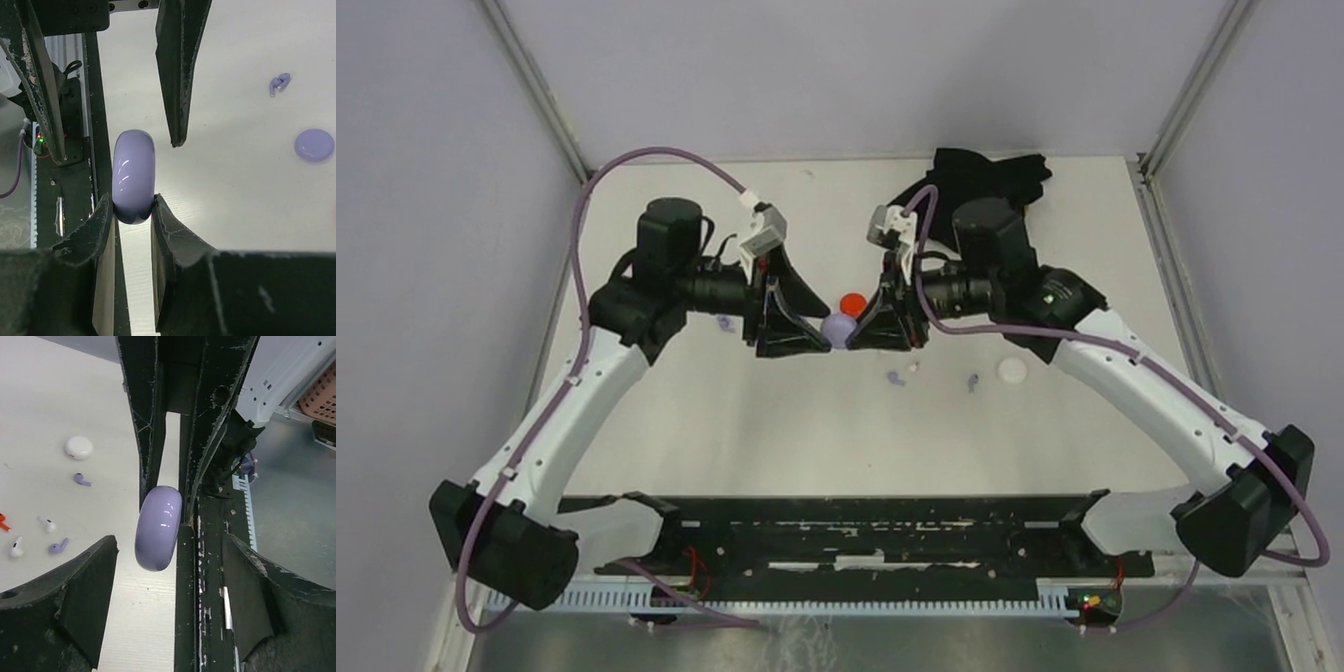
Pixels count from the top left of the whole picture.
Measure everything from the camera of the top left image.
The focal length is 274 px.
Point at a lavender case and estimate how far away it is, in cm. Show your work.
Position in the image: (134, 176)
Endpoints: (133, 129), (133, 224)
Size in pixels = 224 - 129 = 95 px
Actual size ≈ 4.5 cm
Depth = focal length * actual size / size in pixels = 274 * 4.5 / 95 = 13.0 cm
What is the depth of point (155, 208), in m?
0.121
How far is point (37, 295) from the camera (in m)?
0.031
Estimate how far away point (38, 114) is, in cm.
12.2
